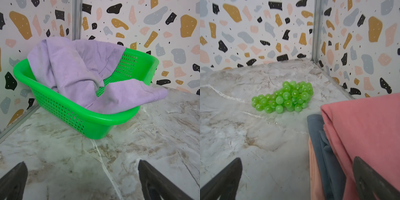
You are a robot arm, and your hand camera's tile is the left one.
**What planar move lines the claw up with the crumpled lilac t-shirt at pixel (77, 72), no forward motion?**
left by 0.4 inches, then up by 1.3 inches

